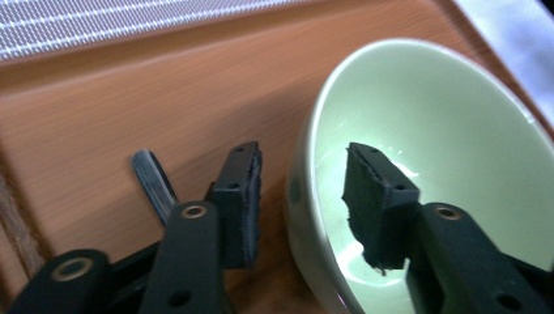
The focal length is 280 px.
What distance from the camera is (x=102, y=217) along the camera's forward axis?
0.110 meters

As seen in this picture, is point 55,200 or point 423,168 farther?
point 423,168

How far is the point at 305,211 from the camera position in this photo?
3.03 inches

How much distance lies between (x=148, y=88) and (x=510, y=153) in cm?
16.6

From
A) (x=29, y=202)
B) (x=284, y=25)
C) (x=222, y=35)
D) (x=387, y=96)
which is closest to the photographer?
(x=29, y=202)

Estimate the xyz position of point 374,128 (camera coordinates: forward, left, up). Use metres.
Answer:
(0.153, -0.052, 0.015)

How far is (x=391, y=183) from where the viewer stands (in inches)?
2.93

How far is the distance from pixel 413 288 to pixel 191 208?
0.192 ft

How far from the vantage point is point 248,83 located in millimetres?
157

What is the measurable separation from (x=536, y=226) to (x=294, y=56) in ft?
0.468

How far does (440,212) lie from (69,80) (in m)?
0.149

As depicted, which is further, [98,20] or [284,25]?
[284,25]

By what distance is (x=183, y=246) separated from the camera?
0.059 m

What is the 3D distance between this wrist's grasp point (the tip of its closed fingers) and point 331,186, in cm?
3.8

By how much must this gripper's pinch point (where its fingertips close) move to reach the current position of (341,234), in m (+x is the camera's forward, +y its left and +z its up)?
(0.023, -0.022, -0.030)

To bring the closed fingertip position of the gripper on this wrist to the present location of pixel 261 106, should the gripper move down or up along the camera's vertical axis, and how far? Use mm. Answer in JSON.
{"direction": "up", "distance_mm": 35}

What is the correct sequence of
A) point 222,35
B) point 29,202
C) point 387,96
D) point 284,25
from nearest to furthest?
point 29,202
point 387,96
point 222,35
point 284,25

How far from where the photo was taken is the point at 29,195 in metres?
0.104

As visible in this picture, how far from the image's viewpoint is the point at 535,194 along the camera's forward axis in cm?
11.3

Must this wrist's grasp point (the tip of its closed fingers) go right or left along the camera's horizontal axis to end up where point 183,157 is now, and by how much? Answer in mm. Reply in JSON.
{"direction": "left", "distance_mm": 52}

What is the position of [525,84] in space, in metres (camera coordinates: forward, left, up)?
(0.280, -0.248, 0.073)

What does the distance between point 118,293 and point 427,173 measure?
160 millimetres

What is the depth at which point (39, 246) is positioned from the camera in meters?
0.100

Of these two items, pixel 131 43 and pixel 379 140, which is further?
pixel 379 140

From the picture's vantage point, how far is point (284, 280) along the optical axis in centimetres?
12.7

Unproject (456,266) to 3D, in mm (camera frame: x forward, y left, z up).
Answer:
(53, -34, -20)

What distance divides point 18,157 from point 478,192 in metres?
0.201
